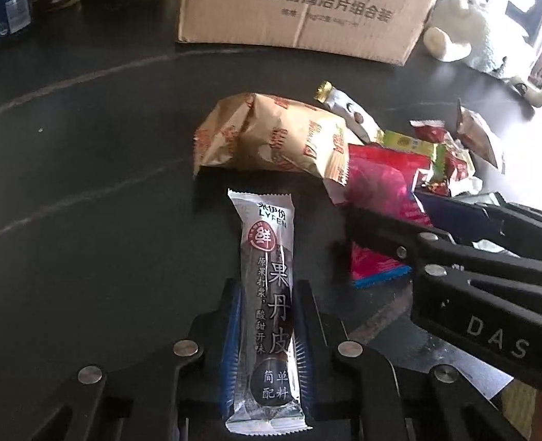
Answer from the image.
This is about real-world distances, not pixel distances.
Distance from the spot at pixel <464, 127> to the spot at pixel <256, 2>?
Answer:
0.200 meters
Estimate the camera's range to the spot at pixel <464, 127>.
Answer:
0.226 meters
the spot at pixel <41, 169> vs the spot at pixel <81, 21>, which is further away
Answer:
the spot at pixel <81, 21>
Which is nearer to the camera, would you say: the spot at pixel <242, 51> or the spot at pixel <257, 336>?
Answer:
the spot at pixel <257, 336>
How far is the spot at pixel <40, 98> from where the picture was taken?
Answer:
0.167 meters
